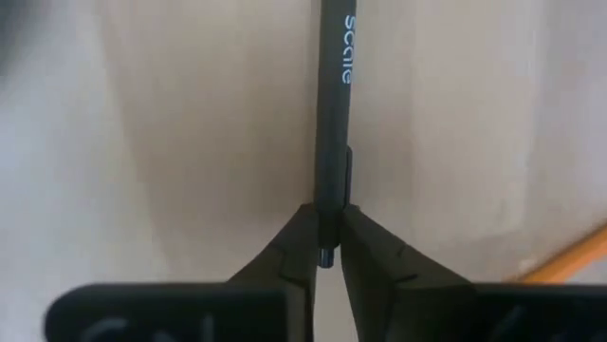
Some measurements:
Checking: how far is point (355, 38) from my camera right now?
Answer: 9.2cm
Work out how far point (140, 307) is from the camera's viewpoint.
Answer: 3.5cm
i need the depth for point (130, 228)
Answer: 9.9cm
